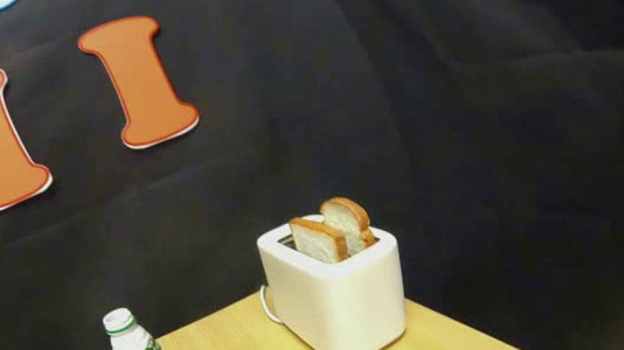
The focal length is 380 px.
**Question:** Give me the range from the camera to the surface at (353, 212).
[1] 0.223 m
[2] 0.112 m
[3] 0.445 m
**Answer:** [3] 0.445 m

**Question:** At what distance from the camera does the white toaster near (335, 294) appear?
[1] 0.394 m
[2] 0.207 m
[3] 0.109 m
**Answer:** [1] 0.394 m

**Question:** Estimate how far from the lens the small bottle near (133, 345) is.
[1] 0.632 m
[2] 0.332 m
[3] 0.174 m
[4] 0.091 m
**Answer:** [2] 0.332 m

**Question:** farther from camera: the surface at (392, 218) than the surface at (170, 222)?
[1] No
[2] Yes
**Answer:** [2] Yes

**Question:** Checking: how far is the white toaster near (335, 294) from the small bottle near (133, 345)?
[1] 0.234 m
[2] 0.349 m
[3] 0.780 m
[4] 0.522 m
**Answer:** [1] 0.234 m

